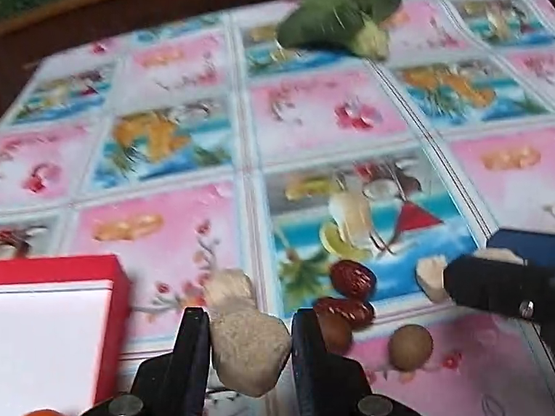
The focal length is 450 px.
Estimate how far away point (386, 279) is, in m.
0.244
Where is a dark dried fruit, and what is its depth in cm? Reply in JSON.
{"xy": [354, 279], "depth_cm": 23.2}
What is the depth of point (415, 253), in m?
0.254
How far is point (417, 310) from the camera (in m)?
0.225
